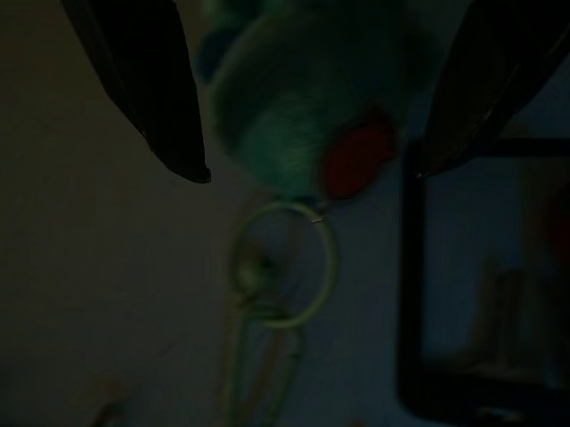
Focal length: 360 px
<question>State how much farther from the camera the spot at pixel x=325, y=196 is than the spot at pixel x=471, y=130. Answer in inches.</question>
<answer>1.1 inches</answer>
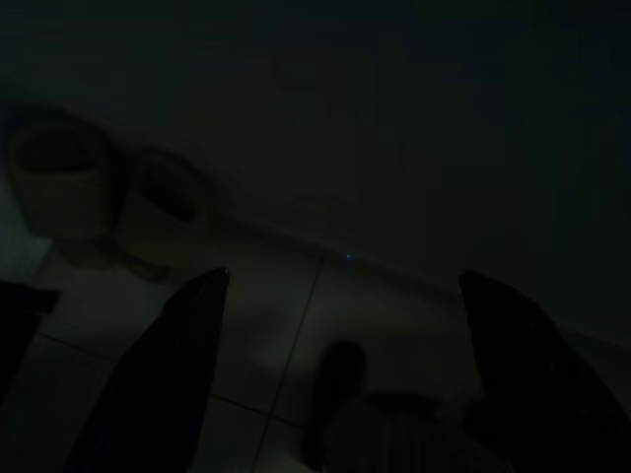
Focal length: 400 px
<question>State how much farther from the camera the spot at pixel x=123, y=273 is than the spot at pixel x=93, y=125. Answer in inches.</question>
<answer>7.8 inches</answer>
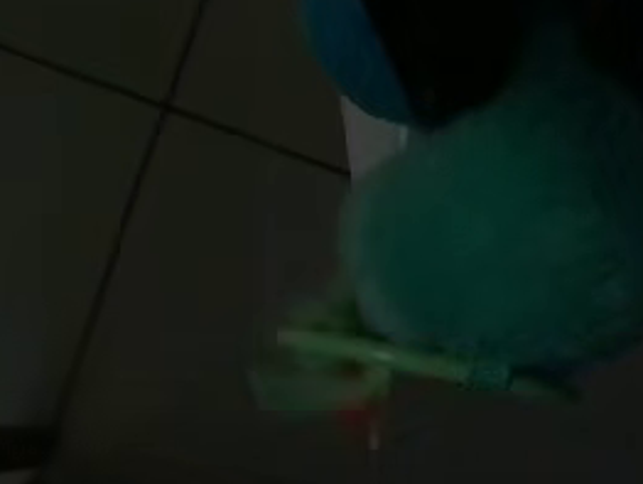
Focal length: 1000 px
<question>State how much farther from the camera the spot at pixel x=79, y=438 is than the spot at pixel x=445, y=327. Answer in inches.</question>
<answer>21.3 inches</answer>
